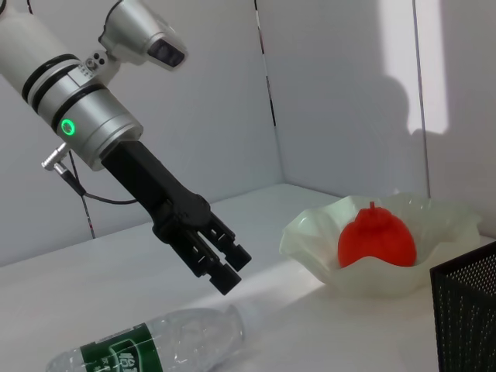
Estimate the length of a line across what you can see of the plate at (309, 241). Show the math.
True size ≈ 20.8 cm
Edge pixels: (281, 251), (479, 240)
Apparent size = √((479 - 281)² + (251 - 240)²) = 198 px
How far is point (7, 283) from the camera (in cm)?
71.5
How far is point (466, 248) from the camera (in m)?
0.465
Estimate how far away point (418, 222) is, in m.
0.595
